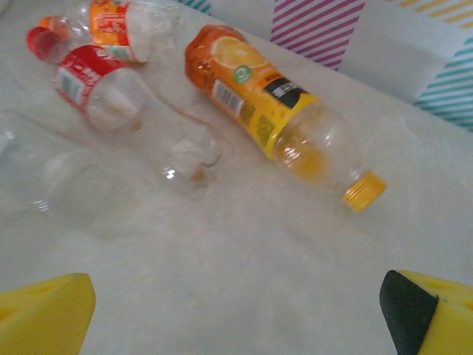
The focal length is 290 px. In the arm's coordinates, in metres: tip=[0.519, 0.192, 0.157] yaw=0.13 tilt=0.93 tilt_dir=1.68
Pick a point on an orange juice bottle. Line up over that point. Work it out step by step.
Orange juice bottle: at (299, 133)
Going straight down, the gripper lands at: (232, 309)
Gap right in the image ≈ 0.051 m
Gap up in the image ≈ 0.119 m
Image right, in the arm's axes = (cos(yaw), sin(yaw)) = (cos(0.13), sin(0.13)) = (0.992, 0.130)
Image up, in the arm's axes = (-sin(yaw), cos(yaw)) = (-0.130, 0.992)
Move = gap right · image right + gap up · image up = 0.051 · (0.992, 0.130) + 0.119 · (-0.130, 0.992) = (0.035, 0.125) m
Goal = tip + move = (0.519, 0.192) + (0.035, 0.125) = (0.554, 0.317) m
Distance to move = √(0.035² + 0.125²) = 0.130 m
Lined up already (within 0.02 m)? 0.130 ≥ 0.02, so no
